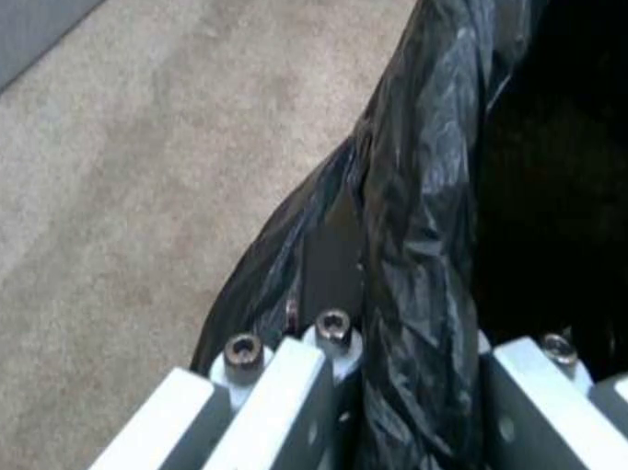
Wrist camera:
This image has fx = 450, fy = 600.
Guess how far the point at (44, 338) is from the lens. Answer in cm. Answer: 39.9 cm
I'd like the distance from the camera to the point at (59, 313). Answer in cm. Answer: 41.2 cm
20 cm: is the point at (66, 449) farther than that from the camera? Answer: Yep
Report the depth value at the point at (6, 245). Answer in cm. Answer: 43.3 cm
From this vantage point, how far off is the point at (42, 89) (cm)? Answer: 53.8 cm
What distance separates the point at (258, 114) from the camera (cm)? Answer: 60.0 cm
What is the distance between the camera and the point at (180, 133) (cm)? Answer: 55.2 cm
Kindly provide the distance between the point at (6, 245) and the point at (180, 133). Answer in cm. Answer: 20.1 cm
